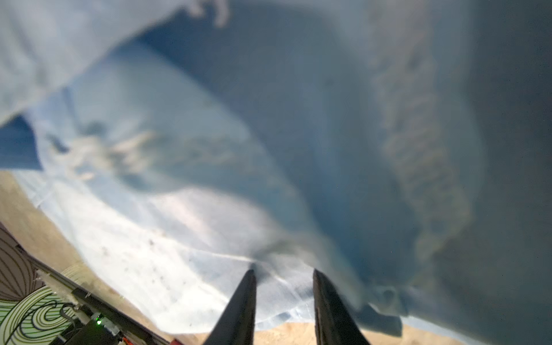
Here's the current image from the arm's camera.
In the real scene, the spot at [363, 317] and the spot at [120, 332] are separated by 0.424 meters, point to point.
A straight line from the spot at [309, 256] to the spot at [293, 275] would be 0.015 meters long.
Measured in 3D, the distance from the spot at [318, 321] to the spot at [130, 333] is 0.393 meters.
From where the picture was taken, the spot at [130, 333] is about 0.313 meters away.
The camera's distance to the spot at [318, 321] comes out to 0.087 meters.
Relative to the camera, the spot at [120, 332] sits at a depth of 0.320 meters.
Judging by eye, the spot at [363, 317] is 0.097 meters from the camera.
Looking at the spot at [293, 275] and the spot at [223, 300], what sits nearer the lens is the spot at [293, 275].
